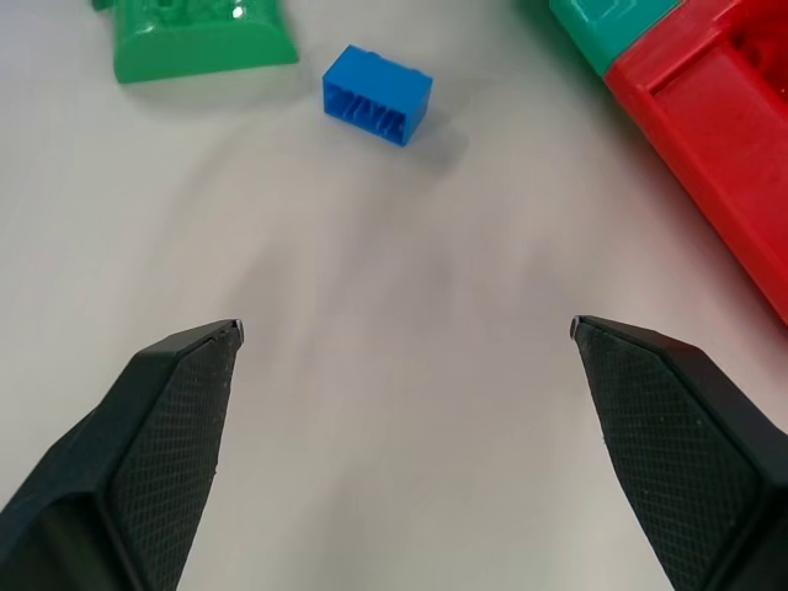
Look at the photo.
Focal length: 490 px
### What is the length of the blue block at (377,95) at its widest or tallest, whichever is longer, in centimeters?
Approximately 3.8 cm.

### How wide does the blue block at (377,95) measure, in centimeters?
Approximately 2.5 cm.

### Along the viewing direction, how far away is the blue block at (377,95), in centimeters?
Approximately 16.5 cm.

